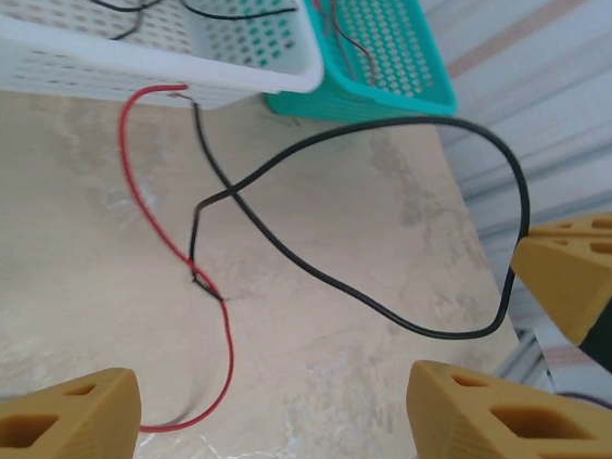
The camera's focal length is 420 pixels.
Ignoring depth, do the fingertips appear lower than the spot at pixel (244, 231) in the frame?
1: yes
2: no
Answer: 1
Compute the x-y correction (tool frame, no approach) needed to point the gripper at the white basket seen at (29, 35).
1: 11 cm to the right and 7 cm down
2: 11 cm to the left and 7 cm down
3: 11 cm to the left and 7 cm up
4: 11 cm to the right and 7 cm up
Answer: 3
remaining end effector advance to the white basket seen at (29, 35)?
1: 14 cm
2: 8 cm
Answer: 1
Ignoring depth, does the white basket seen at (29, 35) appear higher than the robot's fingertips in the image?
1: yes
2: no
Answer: 1
